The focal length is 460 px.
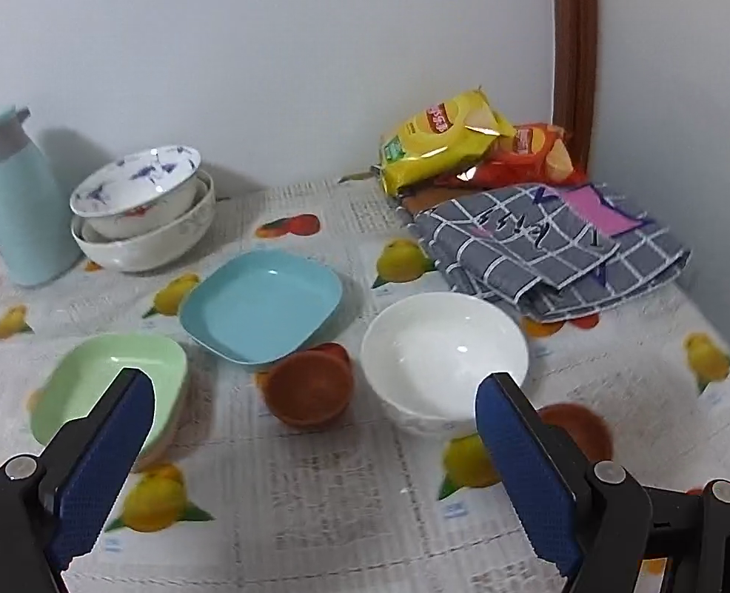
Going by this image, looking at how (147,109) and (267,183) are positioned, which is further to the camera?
(267,183)

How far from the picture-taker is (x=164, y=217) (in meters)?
0.482

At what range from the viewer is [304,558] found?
26.8 centimetres

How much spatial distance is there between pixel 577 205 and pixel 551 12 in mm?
374

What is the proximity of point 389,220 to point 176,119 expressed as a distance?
333 mm

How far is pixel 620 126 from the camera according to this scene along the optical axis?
60.6cm

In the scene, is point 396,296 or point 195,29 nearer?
point 396,296

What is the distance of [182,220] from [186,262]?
0.070 metres

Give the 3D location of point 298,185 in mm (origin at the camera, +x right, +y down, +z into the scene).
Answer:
(-97, -163, 653)

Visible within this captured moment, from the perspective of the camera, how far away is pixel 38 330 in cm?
43.8

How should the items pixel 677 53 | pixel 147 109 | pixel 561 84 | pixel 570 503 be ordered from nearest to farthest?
1. pixel 570 503
2. pixel 677 53
3. pixel 147 109
4. pixel 561 84

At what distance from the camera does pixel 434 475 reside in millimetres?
312

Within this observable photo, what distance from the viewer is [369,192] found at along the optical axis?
2.047 ft

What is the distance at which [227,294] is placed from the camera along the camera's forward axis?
46.1 centimetres

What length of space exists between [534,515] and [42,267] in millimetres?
634

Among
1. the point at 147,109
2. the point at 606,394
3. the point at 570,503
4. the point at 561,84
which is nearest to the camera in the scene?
the point at 570,503

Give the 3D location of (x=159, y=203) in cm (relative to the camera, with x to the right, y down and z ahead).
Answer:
(-22.8, -10.2, 46.3)

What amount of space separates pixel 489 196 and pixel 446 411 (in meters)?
0.261

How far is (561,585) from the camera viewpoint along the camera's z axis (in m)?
0.236

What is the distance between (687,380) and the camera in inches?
12.98

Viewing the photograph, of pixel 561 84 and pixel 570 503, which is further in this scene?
pixel 561 84

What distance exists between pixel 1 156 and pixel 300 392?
46.2 cm

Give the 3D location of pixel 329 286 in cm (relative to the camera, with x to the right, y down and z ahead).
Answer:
(-3.5, -1.0, 44.2)
